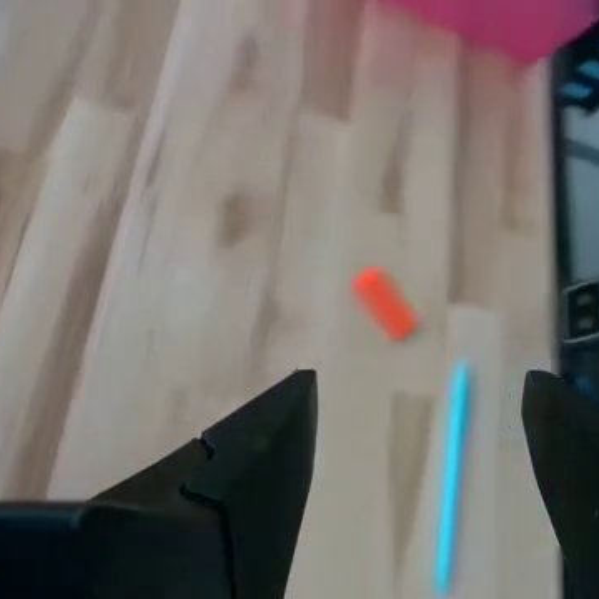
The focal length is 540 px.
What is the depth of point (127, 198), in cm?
32.2
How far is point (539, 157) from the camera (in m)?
0.470
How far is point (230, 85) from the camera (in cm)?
37.0
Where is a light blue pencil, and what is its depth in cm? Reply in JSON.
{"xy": [453, 466], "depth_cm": 35.5}
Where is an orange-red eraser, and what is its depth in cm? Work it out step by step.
Position in the image: (383, 305)
Edges: (361, 269), (408, 336)
Apparent span = √((408 - 361)² + (336 - 269)²) = 82 px
True span ≈ 5.5 cm
Depth = focal length · true span / apparent span = 540 · 5.5 / 82 = 36.2 cm
